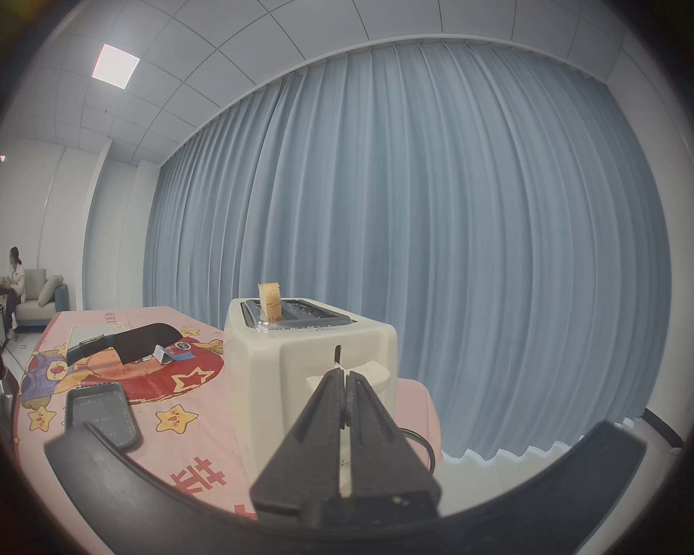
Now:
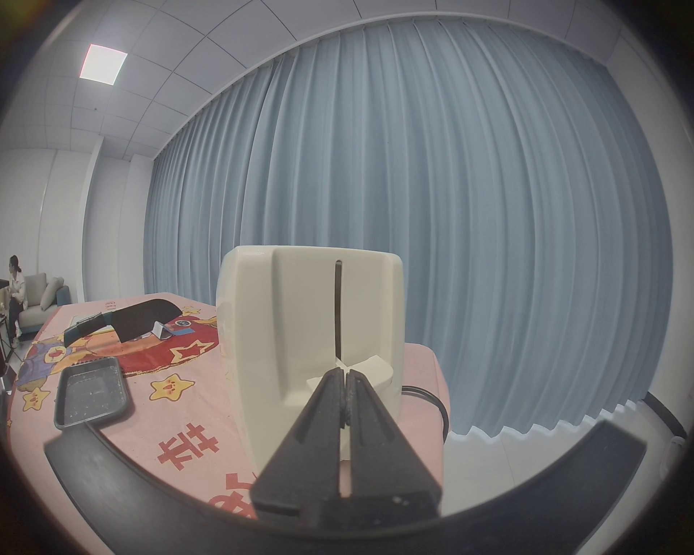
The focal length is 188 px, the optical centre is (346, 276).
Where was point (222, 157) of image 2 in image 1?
[227, 172]
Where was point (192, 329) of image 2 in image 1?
[192, 353]
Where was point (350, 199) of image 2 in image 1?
[351, 224]
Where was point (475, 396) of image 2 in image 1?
[470, 420]
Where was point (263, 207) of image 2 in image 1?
[265, 226]
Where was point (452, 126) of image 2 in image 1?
[454, 153]
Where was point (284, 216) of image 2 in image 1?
[286, 236]
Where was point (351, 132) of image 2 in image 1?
[354, 156]
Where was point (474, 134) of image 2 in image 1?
[475, 162]
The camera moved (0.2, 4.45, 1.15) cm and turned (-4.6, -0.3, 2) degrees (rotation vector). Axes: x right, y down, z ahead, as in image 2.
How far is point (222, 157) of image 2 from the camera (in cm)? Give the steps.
Match in image 1: (227, 172)
Lens distortion: too large to triangulate
Depth by eye ≈ 124.8 cm
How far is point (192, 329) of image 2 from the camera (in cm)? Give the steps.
Match in image 1: (192, 353)
Lens distortion: too large to triangulate
Depth by eye ≈ 35.0 cm
